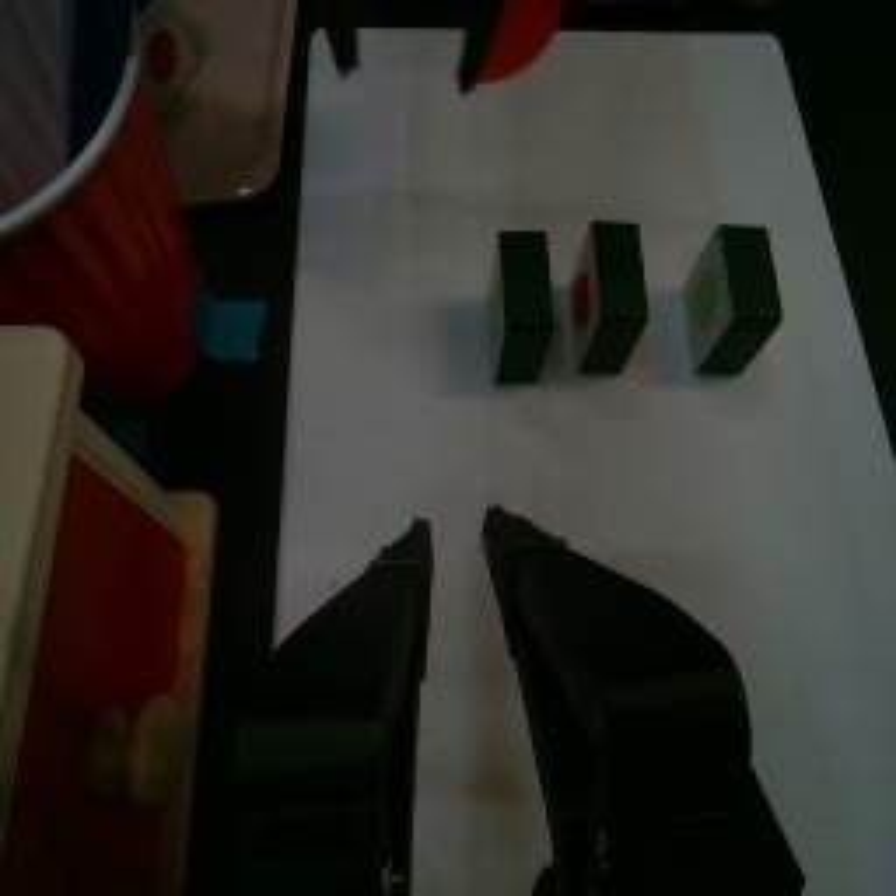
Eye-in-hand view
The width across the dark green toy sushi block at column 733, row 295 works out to 39 millimetres.
